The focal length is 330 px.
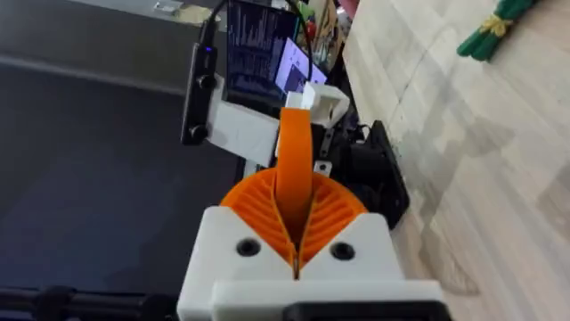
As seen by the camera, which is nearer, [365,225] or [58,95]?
[365,225]

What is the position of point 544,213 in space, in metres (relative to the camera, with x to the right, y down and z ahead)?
(0.191, 0.043, 0.242)

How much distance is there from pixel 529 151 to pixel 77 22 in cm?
208.5

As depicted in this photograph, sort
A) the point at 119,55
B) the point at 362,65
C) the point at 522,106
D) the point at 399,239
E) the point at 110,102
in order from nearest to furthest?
the point at 522,106
the point at 399,239
the point at 362,65
the point at 110,102
the point at 119,55

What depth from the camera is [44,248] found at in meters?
1.132

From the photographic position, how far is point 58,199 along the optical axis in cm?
123.6

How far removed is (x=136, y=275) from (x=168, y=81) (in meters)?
0.982

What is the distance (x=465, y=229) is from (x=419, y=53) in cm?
27.3

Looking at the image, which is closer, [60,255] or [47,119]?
[60,255]

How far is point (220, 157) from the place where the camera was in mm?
1527

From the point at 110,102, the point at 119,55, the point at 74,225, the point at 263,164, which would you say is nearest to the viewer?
the point at 263,164

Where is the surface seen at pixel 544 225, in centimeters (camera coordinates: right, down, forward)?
(19.0, 5.1, 24.1)

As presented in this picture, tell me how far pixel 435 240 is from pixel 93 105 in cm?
161.6

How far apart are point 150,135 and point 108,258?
1.873 ft

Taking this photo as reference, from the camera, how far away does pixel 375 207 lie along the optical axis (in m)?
0.509

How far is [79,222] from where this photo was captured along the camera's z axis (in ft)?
3.962

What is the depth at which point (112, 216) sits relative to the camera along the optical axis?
4.103ft

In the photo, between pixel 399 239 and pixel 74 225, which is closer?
pixel 399 239

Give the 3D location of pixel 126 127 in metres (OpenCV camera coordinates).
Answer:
(-0.748, -0.129, 1.497)

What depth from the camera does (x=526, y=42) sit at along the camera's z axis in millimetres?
288

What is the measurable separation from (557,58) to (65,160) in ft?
5.119

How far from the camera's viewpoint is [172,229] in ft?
4.194

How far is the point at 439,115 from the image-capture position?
1.316 feet
